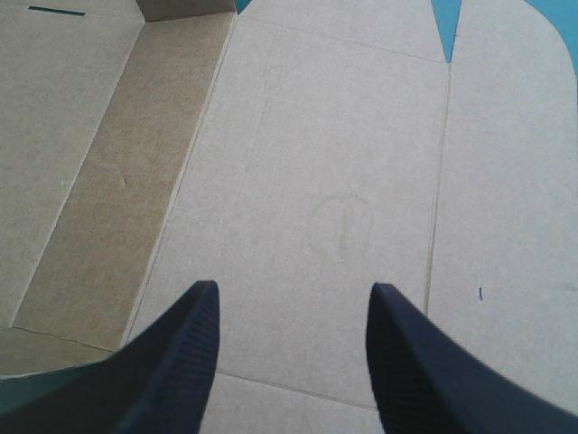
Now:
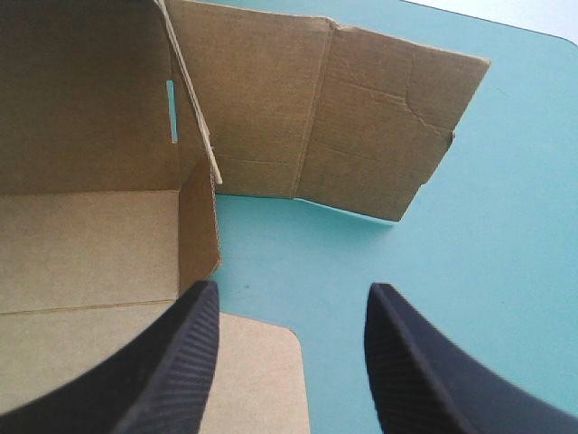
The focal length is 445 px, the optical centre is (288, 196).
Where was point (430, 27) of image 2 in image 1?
out of view
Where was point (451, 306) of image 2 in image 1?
out of view
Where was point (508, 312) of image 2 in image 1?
out of view
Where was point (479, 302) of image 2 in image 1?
out of view
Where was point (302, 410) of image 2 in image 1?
hidden
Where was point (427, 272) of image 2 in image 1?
out of view
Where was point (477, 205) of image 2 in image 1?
out of view
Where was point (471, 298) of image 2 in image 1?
out of view
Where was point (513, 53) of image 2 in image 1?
out of view
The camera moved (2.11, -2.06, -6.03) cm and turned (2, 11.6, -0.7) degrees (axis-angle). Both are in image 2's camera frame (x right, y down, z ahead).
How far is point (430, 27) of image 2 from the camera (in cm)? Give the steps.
Same point in image 1: out of view, so can't triangulate
Estimated depth ≈ 54.0 cm
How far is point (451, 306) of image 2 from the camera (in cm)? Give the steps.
Same point in image 1: out of view, so can't triangulate
Estimated depth ≈ 39.3 cm
